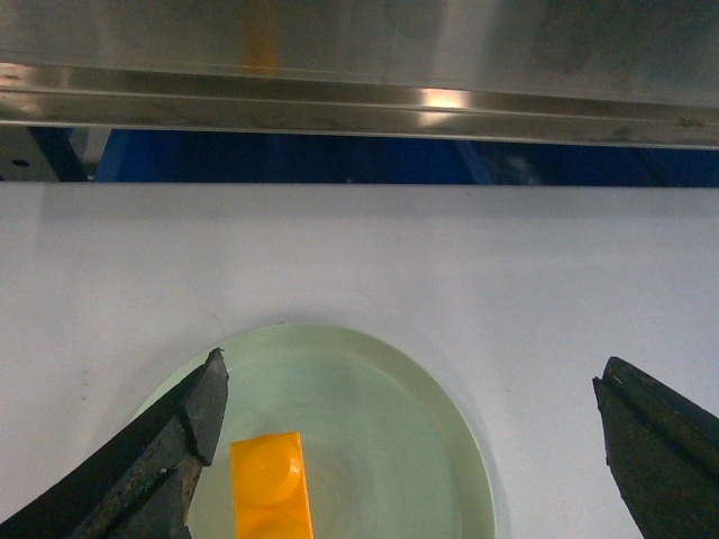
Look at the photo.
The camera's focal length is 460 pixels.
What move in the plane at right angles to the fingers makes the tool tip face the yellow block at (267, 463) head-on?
Move 1.9in to the left and 3.1in down.
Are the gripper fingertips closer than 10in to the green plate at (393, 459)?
yes
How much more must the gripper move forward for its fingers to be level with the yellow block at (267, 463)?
1.5in ahead.
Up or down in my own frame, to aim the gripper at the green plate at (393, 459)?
You'd move down.
